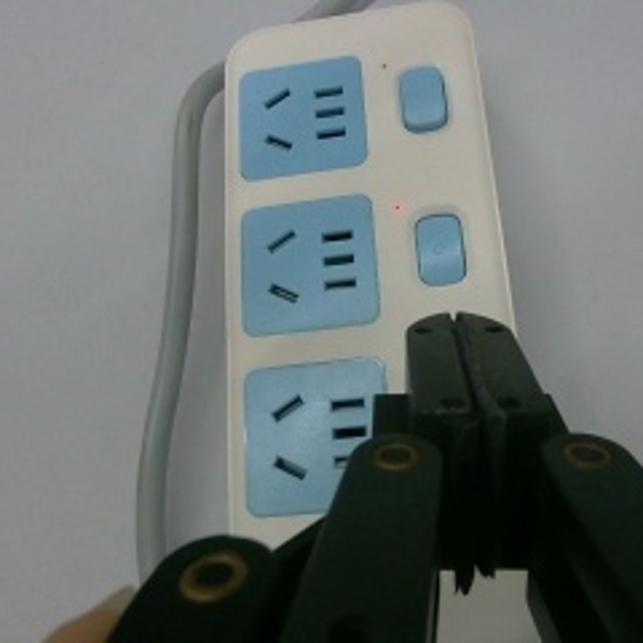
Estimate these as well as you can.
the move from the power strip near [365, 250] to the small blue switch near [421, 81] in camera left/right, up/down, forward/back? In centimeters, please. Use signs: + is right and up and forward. [1.4, 4.6, 1.0]
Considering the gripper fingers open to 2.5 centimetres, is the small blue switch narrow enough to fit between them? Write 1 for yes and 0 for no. 1
